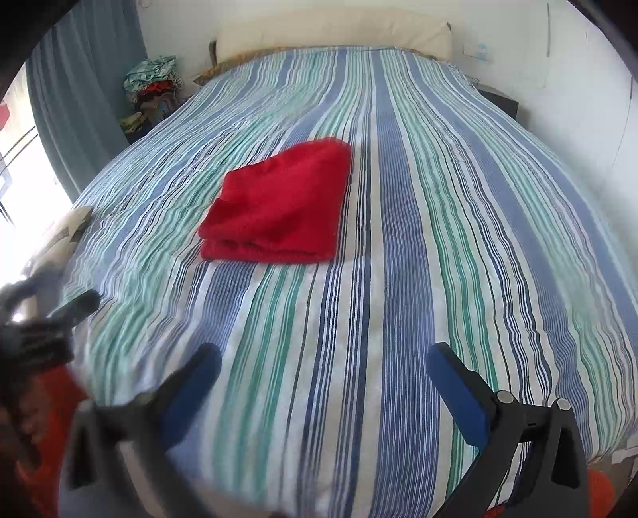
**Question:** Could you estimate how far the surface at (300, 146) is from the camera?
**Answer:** 41.7 centimetres

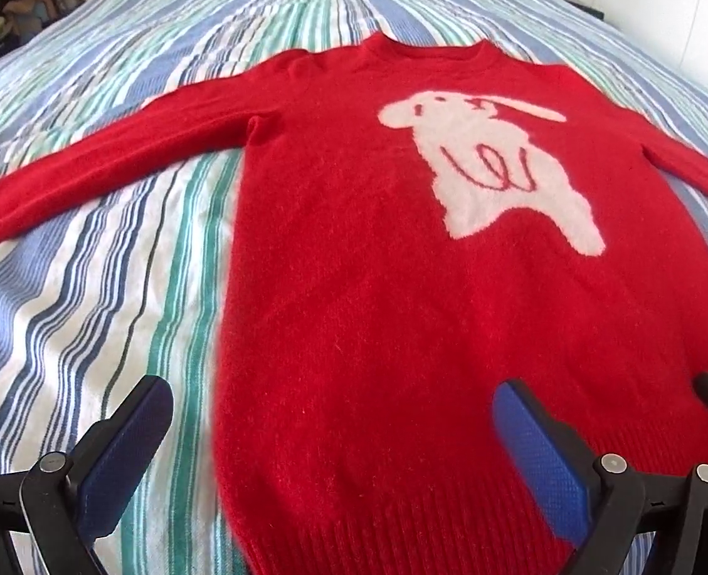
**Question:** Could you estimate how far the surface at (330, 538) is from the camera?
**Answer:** 10.6 centimetres

